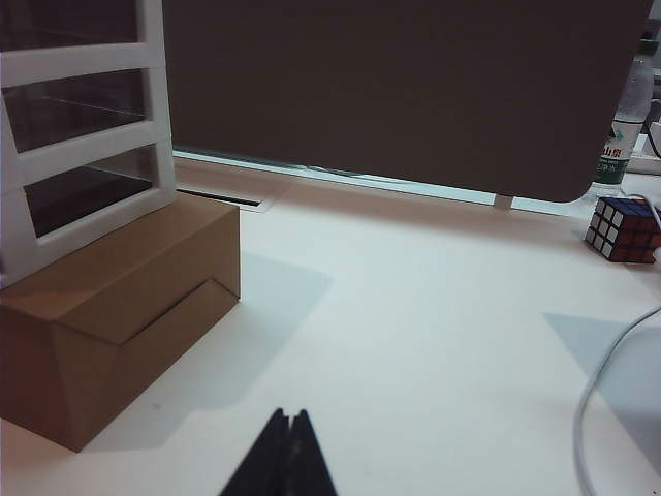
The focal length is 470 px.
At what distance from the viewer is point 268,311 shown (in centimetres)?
40.7

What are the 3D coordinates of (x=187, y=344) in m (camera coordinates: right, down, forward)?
(-0.111, 0.073, 0.351)

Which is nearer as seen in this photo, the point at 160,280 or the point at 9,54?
the point at 9,54

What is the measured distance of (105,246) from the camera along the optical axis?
0.979 ft

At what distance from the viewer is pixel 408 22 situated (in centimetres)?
57.4

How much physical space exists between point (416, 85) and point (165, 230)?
410 millimetres

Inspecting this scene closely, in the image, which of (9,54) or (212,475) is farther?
(212,475)

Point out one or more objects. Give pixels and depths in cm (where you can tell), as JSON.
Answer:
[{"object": "bottle", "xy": [624, 125], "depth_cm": 69.4}, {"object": "box", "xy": [114, 300], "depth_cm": 26.9}, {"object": "white cable", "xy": [594, 381]}, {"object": "puzzle cube", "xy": [622, 229], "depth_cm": 53.9}]

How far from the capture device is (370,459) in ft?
0.932

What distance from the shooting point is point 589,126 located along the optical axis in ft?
1.916

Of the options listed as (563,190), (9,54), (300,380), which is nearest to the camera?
(9,54)

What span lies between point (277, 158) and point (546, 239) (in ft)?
1.291

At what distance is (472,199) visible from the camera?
27.45 inches

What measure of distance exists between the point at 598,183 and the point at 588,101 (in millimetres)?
218

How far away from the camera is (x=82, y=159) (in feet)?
0.917

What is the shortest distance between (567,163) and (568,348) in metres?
0.304

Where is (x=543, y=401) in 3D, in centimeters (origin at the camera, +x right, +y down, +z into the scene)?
(15.0, 11.2, 34.2)

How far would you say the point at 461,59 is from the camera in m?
0.580
